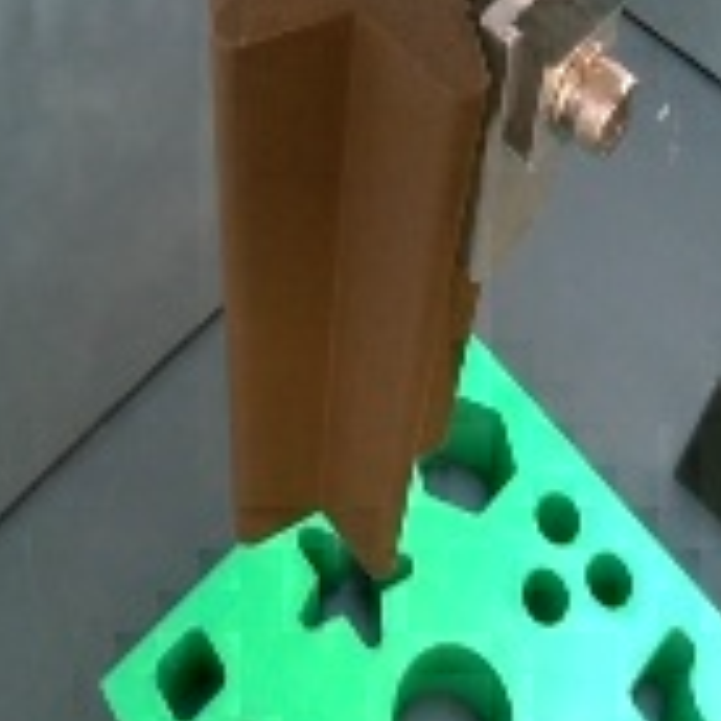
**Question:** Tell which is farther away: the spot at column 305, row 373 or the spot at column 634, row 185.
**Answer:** The spot at column 634, row 185.

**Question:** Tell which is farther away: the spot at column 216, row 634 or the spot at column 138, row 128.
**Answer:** The spot at column 138, row 128.

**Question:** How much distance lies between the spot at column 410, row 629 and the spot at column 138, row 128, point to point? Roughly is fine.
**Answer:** ~27 centimeters.

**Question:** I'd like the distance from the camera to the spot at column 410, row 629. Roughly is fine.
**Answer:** ~38 centimeters.

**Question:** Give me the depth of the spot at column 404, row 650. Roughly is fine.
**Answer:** ~38 centimeters.

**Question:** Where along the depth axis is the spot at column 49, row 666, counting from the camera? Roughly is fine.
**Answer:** ~42 centimeters.

